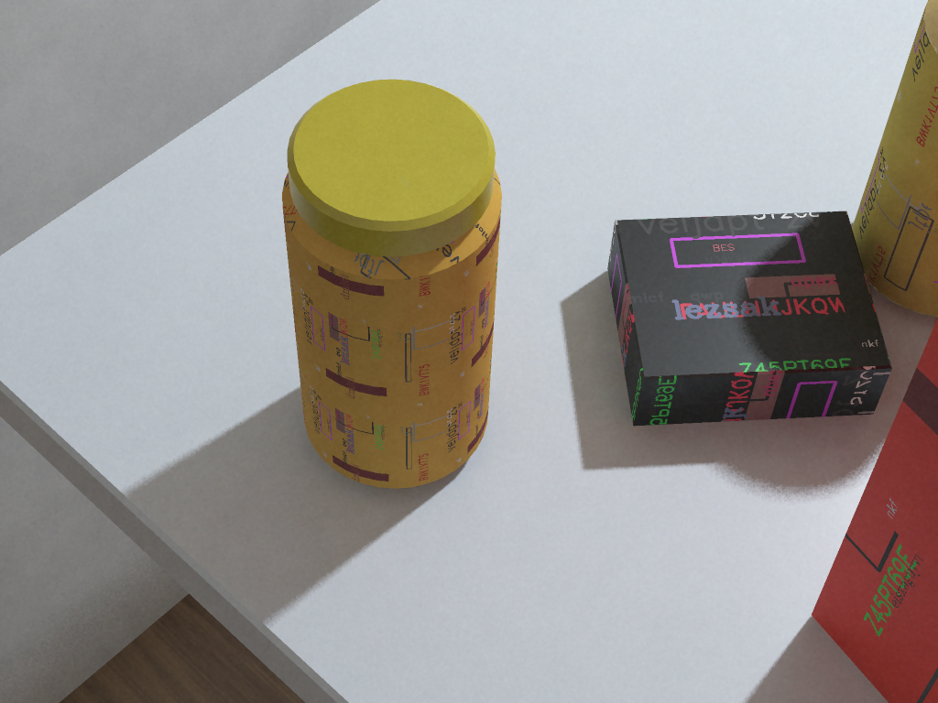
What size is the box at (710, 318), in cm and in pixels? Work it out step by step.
Real size ≈ 9.2 cm
Opposite edges: (616, 323), (875, 310)
Size in the image = √((875 − 616)² + (323 − 310)²) = 259 px
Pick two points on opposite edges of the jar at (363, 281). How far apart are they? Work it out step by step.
Real size ≈ 6.3 cm
Opposite edges: (290, 277), (494, 290)
Size in the image = √((494 − 290)² + (290 − 277)²) = 204 px
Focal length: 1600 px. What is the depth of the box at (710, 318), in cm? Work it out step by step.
Distance from the camera = focal length × real size / size in the image = 1600 × 9.2 / 259 = 56.8 cm
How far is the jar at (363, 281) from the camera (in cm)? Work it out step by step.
Distance from the camera = focal length × real size / size in the image = 1600 × 6.3 / 204 = 49.4 cm
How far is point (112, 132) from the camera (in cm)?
88.5
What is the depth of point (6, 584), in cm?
107.2
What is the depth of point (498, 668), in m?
0.518
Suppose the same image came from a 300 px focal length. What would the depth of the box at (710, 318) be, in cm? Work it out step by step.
Distance from the camera = focal length × real size / size in the image = 300 × 9.2 / 259 = 10.7 cm
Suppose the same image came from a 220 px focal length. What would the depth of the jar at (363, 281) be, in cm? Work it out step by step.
Distance from the camera = focal length × real size / size in the image = 220 × 6.3 / 204 = 6.8 cm
